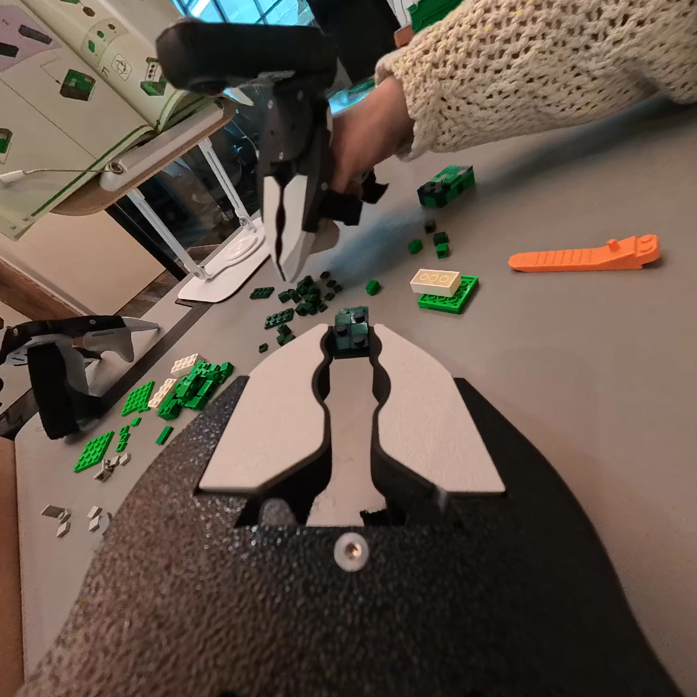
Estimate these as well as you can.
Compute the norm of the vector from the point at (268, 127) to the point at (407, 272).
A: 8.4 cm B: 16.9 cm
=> B
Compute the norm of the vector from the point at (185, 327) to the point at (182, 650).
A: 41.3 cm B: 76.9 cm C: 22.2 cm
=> A
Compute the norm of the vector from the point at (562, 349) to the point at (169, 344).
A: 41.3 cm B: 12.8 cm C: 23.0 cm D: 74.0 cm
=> A
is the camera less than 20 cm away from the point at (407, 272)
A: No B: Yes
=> A
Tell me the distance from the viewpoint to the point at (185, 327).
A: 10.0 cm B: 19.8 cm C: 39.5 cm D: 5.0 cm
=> C
